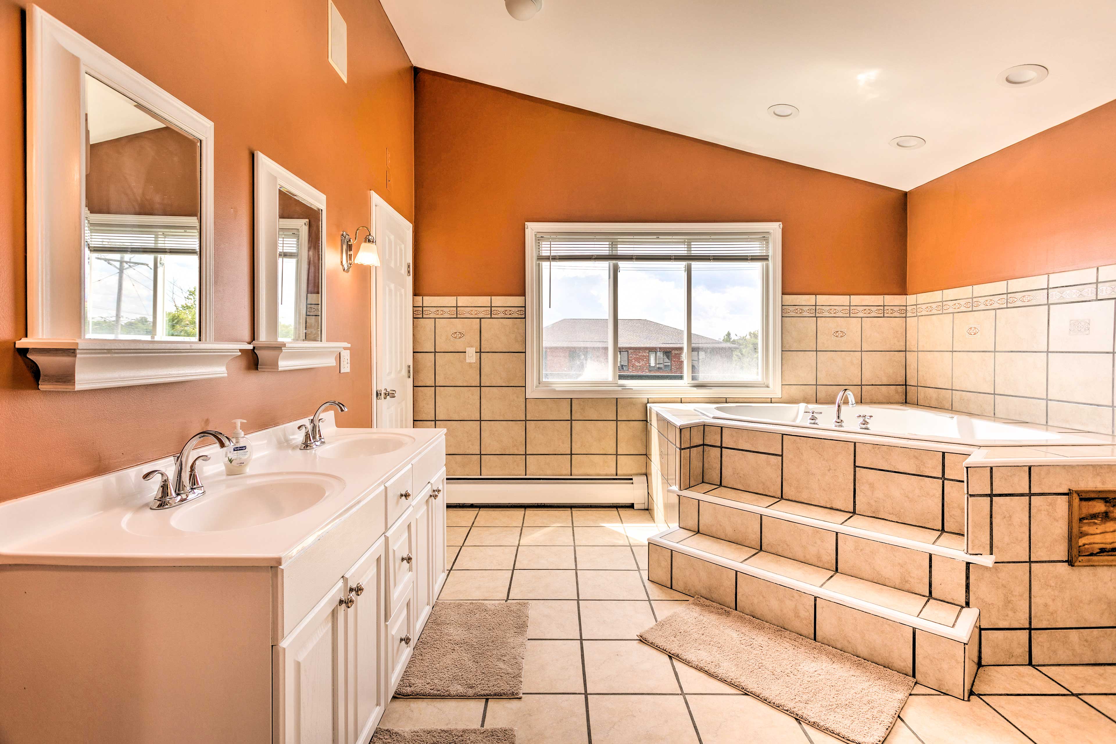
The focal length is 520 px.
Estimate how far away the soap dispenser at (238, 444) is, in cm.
144.1
